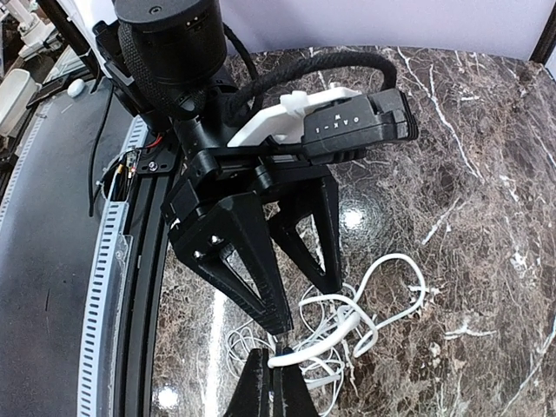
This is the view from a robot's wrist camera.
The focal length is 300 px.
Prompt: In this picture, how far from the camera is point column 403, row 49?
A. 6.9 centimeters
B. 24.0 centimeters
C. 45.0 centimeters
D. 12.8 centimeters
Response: C

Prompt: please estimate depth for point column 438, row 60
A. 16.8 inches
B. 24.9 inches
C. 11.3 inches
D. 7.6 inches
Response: A

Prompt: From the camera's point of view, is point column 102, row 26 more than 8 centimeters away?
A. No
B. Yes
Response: B

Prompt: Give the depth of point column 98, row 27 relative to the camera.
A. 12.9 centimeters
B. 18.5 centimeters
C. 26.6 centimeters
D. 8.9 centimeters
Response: B

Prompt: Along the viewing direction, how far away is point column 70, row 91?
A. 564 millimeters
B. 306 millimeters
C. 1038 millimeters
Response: A

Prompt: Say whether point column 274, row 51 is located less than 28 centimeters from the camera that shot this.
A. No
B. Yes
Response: A

